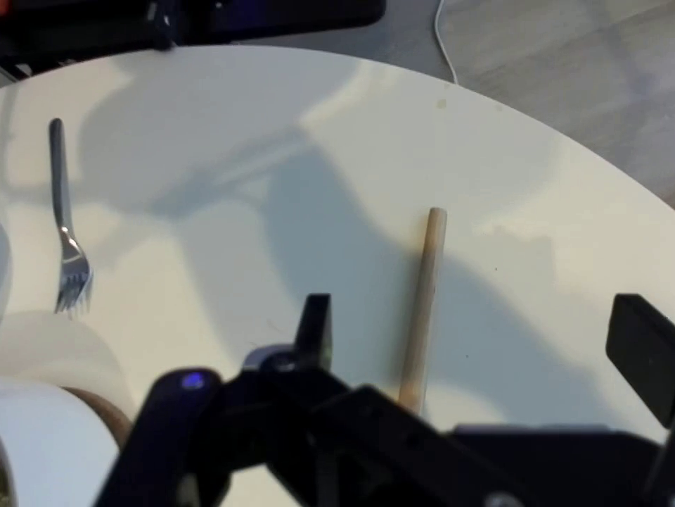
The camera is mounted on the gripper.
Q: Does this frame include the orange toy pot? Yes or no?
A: No.
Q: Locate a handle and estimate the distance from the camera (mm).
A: (426, 303), 355 millimeters
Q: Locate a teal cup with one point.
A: Not in the image.
